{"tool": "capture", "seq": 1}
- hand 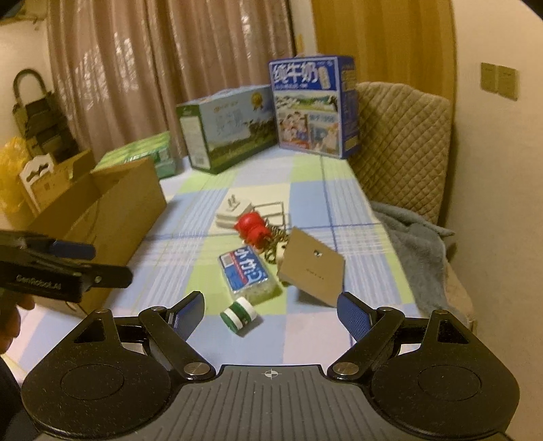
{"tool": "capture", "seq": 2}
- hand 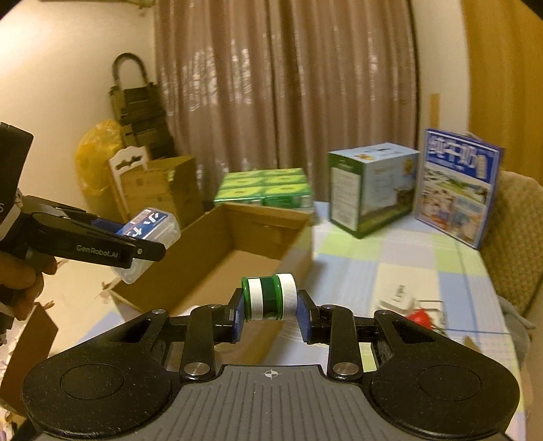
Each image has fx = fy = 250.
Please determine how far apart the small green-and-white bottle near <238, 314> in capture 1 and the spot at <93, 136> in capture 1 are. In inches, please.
80.4
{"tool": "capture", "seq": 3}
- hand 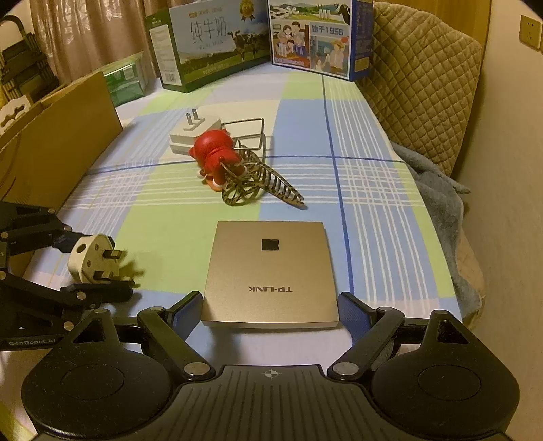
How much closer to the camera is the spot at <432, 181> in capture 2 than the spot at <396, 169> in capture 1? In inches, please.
5.5
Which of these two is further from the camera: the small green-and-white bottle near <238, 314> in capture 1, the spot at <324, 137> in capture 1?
spot at <324, 137> in capture 1
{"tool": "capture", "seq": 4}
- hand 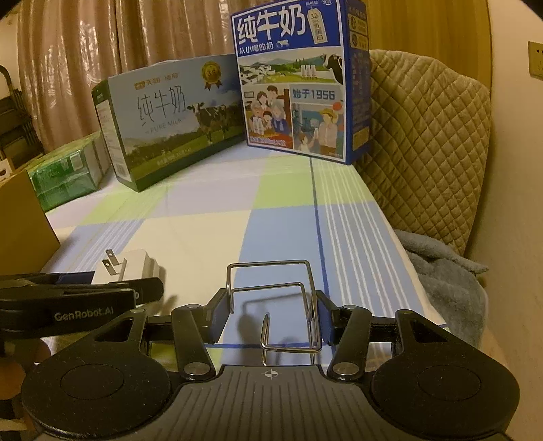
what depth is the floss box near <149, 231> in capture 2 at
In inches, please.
9.2
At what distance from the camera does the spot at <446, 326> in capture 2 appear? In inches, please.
14.1
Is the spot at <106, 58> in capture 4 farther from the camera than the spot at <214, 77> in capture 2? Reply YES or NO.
NO
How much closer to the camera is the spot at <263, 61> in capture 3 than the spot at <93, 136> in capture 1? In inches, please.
38.3
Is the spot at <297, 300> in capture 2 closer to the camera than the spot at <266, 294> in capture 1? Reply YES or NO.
YES
